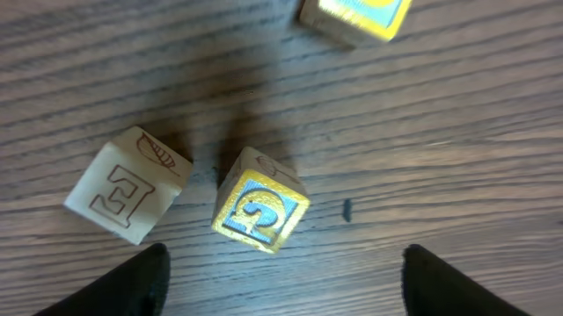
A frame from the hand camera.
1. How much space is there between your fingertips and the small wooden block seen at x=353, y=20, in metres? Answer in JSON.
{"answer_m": 0.082}
